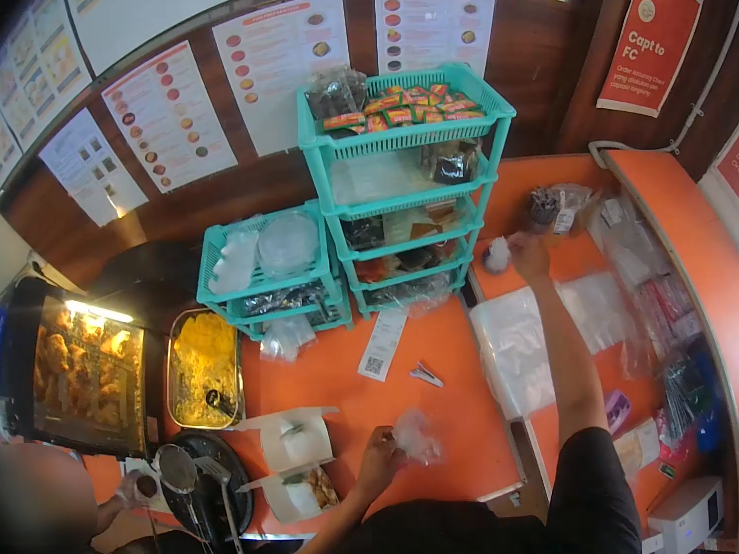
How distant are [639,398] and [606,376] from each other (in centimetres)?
14.6

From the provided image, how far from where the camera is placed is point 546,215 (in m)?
0.641

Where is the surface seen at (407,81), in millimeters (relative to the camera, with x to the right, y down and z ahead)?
(56, -343, 455)

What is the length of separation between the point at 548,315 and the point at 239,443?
812 mm

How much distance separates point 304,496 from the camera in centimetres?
62.8

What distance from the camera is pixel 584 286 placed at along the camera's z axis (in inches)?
27.66

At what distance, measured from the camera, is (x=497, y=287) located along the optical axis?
30.48 inches

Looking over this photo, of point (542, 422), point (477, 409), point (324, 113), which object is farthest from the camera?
point (477, 409)

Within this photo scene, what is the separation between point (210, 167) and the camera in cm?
55.8

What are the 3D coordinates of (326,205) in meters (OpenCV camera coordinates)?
(-0.068, -0.110, 0.460)

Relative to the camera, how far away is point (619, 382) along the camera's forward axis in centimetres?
57.6

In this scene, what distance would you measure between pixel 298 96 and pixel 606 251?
3.196 feet

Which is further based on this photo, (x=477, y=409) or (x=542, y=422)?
(x=477, y=409)

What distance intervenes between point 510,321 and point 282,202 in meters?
0.639

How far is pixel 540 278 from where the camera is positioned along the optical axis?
1.683ft

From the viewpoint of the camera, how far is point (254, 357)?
834 millimetres

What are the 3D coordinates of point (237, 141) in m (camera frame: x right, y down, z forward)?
(-0.271, -0.267, 0.530)

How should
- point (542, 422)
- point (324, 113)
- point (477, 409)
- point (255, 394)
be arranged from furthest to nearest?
point (255, 394) → point (477, 409) → point (542, 422) → point (324, 113)

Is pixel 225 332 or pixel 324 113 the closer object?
pixel 324 113

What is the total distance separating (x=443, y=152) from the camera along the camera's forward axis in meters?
0.519

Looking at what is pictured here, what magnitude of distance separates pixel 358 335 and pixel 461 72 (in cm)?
70.7

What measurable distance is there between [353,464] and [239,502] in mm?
349

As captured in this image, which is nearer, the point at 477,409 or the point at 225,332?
the point at 477,409
